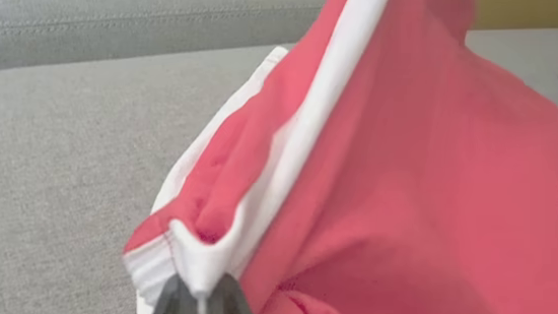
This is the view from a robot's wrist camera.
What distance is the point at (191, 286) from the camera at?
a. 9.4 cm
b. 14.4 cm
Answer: a. 9.4 cm
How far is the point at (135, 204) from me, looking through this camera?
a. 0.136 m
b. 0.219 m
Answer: b. 0.219 m
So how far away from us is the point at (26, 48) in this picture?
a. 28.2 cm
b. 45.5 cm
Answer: b. 45.5 cm
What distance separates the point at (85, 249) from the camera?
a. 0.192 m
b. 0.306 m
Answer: a. 0.192 m
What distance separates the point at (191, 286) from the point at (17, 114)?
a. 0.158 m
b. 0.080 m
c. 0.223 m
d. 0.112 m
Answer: c. 0.223 m
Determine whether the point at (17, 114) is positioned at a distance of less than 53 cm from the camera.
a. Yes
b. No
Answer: a. Yes
